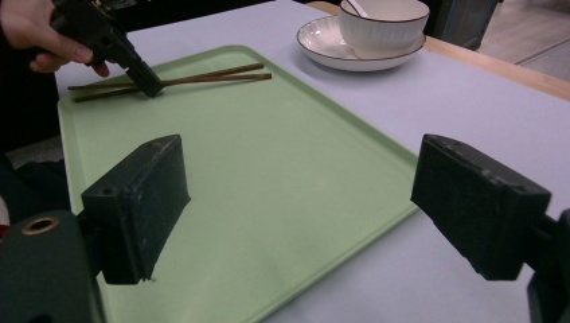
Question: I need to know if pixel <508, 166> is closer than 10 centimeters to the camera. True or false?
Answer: false

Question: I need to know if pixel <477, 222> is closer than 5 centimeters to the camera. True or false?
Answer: false

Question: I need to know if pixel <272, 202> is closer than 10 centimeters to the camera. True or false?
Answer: false

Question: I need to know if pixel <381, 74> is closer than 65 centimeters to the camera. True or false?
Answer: true

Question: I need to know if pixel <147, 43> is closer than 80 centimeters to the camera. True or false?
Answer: true

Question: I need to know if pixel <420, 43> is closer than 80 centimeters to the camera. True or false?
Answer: true

